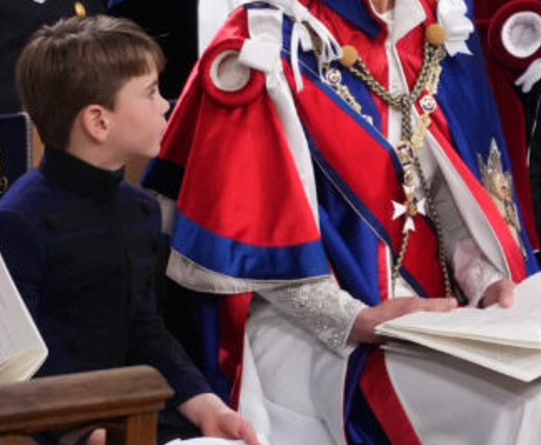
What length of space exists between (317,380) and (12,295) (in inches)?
70.5

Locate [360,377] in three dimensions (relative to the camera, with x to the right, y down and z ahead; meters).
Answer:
(0.18, 0.31, 8.97)

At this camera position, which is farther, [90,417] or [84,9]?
[84,9]

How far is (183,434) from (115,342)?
269 mm

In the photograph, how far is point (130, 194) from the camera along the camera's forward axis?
861cm

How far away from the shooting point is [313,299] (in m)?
8.97

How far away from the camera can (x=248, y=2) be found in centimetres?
925

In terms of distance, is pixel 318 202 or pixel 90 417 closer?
pixel 90 417

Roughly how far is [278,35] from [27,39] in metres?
1.28

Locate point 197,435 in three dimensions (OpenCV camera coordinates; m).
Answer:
(-0.14, 0.41, 8.60)

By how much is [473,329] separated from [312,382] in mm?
681

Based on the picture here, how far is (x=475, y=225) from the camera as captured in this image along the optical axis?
365 inches

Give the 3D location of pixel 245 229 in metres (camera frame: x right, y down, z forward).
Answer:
(-0.05, 0.01, 9.00)

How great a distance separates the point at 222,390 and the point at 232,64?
25.9 inches

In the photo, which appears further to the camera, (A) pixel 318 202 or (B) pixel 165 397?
(A) pixel 318 202

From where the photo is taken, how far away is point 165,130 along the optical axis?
9.31 m

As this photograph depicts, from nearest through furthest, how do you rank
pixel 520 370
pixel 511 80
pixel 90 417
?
1. pixel 90 417
2. pixel 520 370
3. pixel 511 80

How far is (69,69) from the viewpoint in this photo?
8465 mm

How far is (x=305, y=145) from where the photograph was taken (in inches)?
361

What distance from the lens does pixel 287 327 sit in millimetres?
9166

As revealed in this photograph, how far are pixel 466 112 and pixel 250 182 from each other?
2.30 feet

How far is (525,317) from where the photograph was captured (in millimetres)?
8568

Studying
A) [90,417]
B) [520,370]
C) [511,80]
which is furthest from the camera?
[511,80]
